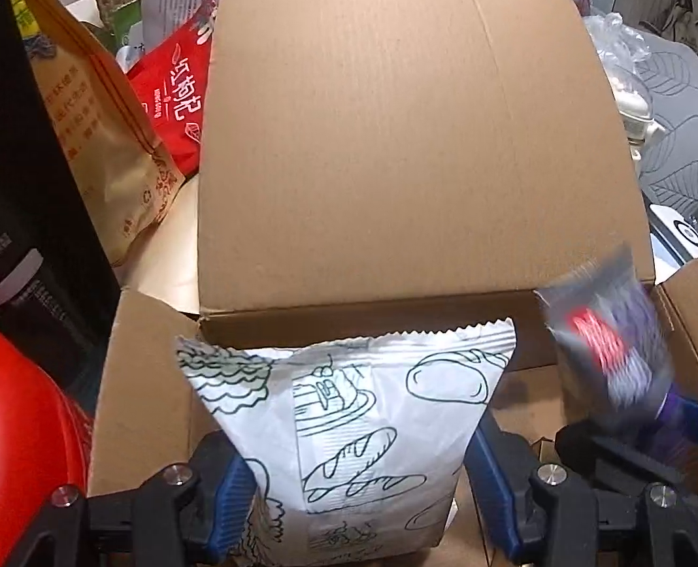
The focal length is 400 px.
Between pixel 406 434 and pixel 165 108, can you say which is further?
pixel 165 108

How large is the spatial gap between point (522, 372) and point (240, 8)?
26.5 cm

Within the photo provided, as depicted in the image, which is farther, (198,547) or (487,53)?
(487,53)

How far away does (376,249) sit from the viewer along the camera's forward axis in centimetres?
15.8

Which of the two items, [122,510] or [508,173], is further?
[508,173]

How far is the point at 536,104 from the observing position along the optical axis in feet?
0.57

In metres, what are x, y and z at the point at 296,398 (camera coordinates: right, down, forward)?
(-0.011, 0.023, 0.078)

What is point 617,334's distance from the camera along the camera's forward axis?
105 millimetres

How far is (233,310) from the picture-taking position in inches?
5.87

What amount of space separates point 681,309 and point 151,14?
434 mm

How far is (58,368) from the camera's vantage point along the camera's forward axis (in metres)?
0.14

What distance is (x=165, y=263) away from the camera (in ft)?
0.67

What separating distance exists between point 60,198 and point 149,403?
0.08 m

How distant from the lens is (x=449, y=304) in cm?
16.1

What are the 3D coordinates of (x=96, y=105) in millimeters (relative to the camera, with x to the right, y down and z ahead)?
(-106, -75, 132)

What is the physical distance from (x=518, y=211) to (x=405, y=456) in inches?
5.07

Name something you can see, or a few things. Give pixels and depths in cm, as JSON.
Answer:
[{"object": "open cardboard box", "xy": [400, 125], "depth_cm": 16.5}, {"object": "white bread-print packet", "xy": [355, 438], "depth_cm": 7.7}]

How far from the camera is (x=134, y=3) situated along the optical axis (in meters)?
0.28
